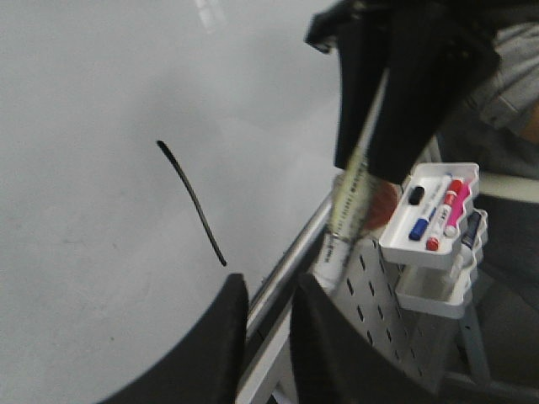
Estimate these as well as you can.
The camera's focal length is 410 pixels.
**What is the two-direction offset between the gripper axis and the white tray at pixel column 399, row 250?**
right 16.2 cm; down 17.9 cm

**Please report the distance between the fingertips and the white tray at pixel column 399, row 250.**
42.2 cm

